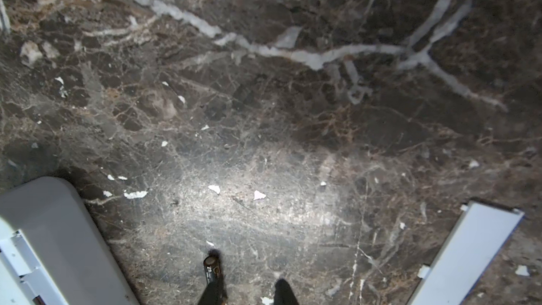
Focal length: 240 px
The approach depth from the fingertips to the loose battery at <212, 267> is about 2.1 in.
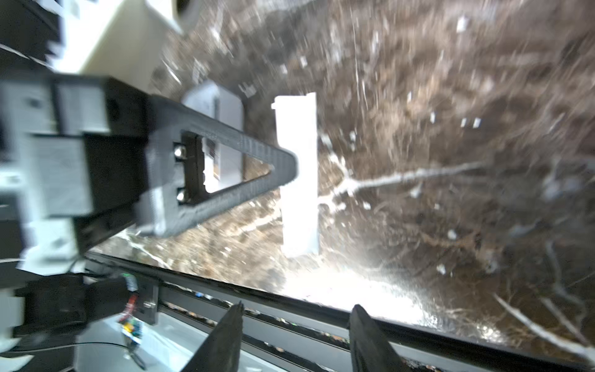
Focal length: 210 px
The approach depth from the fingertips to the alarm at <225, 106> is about 8.6 in.
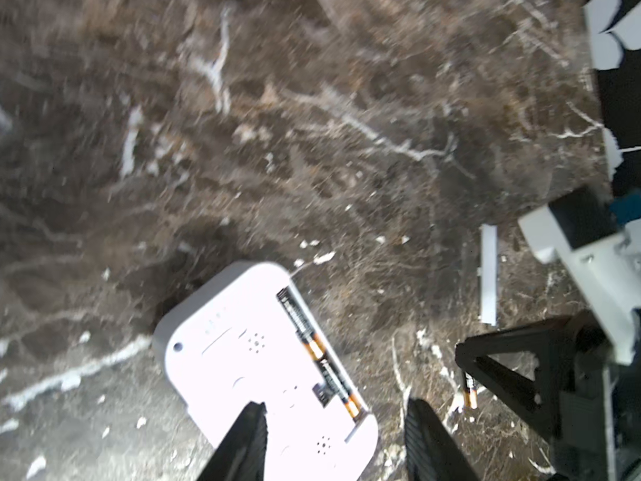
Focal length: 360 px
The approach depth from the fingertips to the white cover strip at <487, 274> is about 9.6 in.
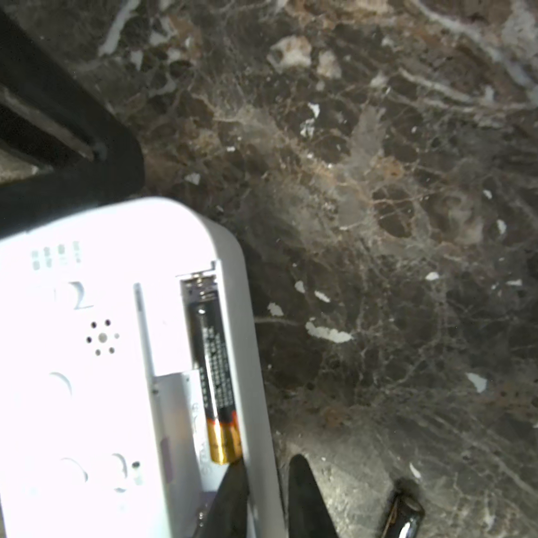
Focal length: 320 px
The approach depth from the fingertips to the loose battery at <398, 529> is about 0.2 in.
